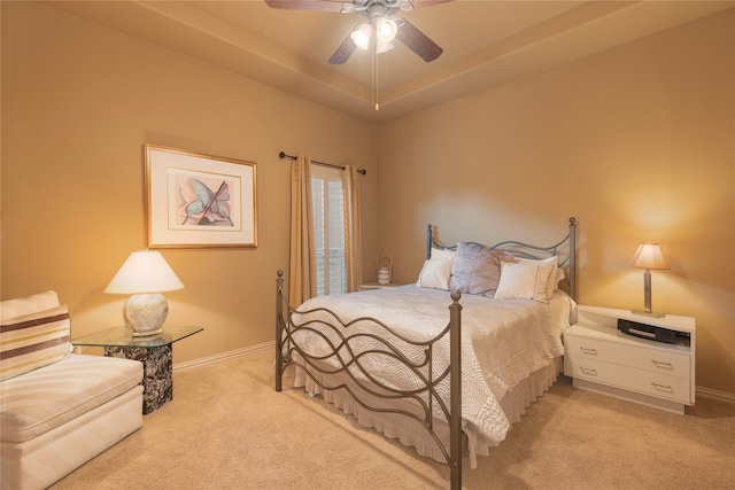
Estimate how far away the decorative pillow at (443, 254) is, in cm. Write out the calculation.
Opposite edges: (431, 253), (455, 255)
Actual size: about 27.7 cm
Size in the image = sqrt((455 - 431)^2 + (255 - 253)^2) = 24 px
Focal length: about 330 px
Distance = focal length * actual size / size in the image = 330 * 27.7 / 24 = 380.9 cm
